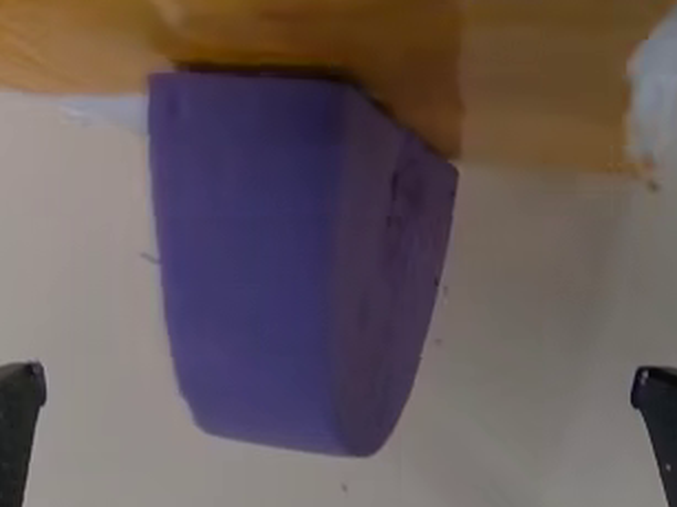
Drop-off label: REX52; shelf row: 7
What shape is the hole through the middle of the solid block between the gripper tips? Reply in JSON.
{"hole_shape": null, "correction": "The block has no visible hole through it; its visible faces are solid."}
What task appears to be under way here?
The gripper seems to be positioned over a purple block, perhaps to pick it up or after putting it down.
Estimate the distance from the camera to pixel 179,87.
The camera is 3.5 in from pixel 179,87.
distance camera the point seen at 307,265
3.6 in from the camera.
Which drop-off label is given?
Drop-off label REX52
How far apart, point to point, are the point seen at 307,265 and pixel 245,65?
Looks like 0.8 in.
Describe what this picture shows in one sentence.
A close-up from a gripper's camera shows a purple block with a curved end on a pale surface, next to an orange-brown strip, with dark gripper tips at the left and right edges.
